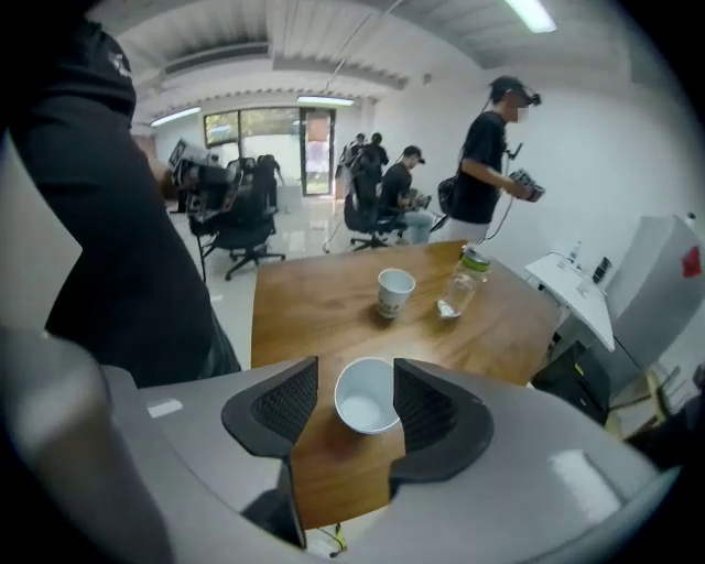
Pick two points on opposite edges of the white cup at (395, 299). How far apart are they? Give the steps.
True span: about 10.3 cm
Opposite edges: (395, 317), (397, 269)
Apparent span = sqrt((397 - 395)^2 + (317 - 269)^2) = 48 px
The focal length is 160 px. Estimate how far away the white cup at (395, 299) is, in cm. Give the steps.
Depth = focal length * true span / apparent span = 160 * 10.3 / 48 = 34.3 cm
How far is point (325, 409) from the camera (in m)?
0.208
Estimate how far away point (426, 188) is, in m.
2.432
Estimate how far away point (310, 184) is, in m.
4.410
